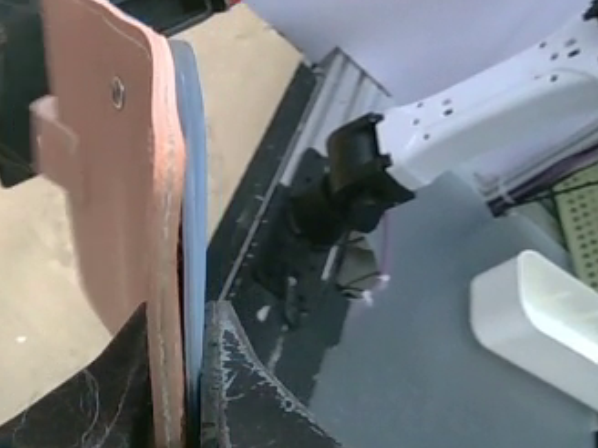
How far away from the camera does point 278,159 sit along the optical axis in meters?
0.788

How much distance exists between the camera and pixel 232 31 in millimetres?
842

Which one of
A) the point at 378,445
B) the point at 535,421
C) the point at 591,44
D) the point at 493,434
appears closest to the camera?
the point at 591,44

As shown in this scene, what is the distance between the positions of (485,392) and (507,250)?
0.236 m

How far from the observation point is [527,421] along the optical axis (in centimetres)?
84.9

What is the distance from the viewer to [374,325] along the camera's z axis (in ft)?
2.484

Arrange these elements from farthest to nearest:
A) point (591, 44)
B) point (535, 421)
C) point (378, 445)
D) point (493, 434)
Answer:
point (535, 421) > point (493, 434) > point (378, 445) > point (591, 44)

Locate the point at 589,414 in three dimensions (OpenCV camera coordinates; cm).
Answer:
(36.3, 23.8, 93.4)

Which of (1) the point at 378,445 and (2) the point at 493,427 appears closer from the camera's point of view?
(1) the point at 378,445

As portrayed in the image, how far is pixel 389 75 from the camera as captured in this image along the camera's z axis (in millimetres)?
959

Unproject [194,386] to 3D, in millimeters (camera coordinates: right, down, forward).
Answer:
(-15, 23, 100)

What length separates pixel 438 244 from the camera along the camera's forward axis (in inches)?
35.17

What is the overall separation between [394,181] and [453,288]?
0.279 m

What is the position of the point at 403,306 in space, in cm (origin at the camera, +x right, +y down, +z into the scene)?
(11.3, 9.1, 80.0)

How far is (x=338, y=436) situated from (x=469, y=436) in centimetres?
18.6

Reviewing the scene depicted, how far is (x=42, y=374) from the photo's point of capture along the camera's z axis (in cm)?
51.5

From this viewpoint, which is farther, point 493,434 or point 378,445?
point 493,434

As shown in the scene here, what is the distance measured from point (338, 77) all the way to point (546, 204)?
411 mm

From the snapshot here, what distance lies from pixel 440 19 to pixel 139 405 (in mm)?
859

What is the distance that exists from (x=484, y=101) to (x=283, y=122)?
288mm

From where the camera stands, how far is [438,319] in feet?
2.715

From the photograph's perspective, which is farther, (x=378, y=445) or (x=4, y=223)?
(x=378, y=445)

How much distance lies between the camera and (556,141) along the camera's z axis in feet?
3.119
